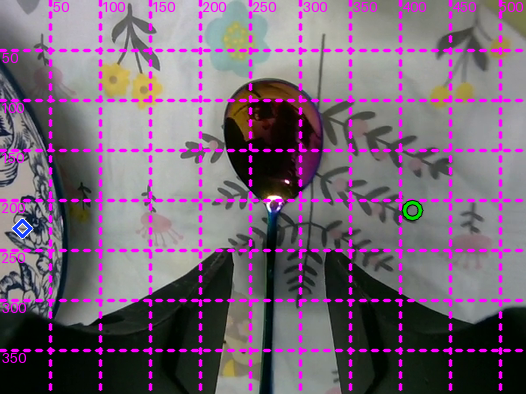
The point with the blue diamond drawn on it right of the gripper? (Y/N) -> N.
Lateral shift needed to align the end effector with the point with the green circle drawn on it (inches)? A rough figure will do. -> 2 inches right.
